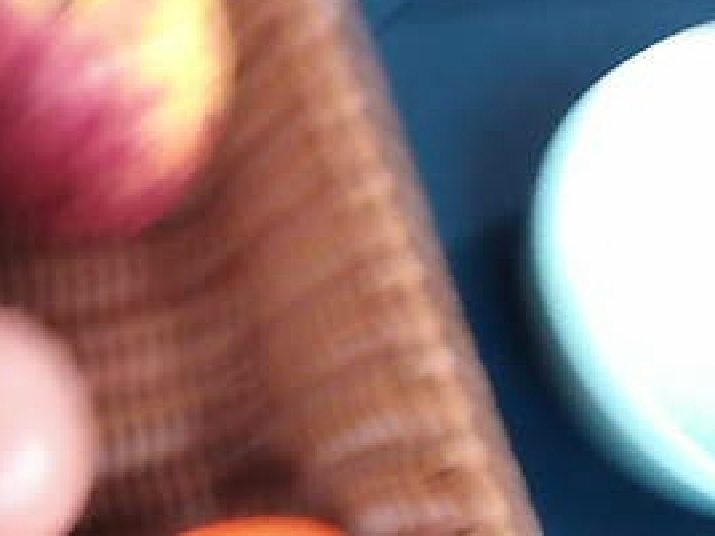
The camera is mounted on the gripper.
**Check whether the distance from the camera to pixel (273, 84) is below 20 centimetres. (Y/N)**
N

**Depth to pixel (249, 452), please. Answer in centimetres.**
31.2 centimetres or so.

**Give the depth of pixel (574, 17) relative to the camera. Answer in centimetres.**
I'd say 40.2 centimetres.

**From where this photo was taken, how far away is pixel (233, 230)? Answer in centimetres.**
Its depth is about 32.8 centimetres.

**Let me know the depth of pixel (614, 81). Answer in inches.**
13.0 inches or so.

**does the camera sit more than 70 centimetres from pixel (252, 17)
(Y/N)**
N

